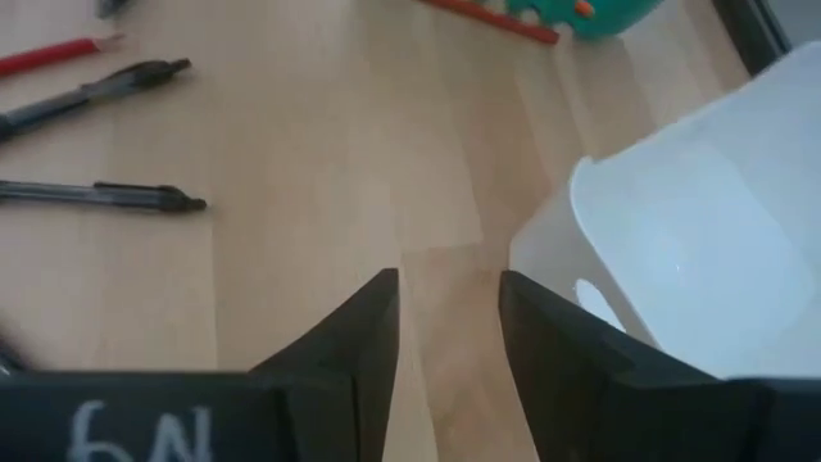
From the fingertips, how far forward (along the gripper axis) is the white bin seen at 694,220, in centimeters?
14.8 cm.
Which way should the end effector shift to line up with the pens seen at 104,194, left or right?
Left.
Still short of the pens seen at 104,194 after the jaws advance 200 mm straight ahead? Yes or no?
No.
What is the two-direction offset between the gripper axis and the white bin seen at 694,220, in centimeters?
Right 16.7 cm, down 2.8 cm.
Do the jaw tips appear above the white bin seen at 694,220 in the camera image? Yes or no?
No.
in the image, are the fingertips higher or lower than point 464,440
Higher.
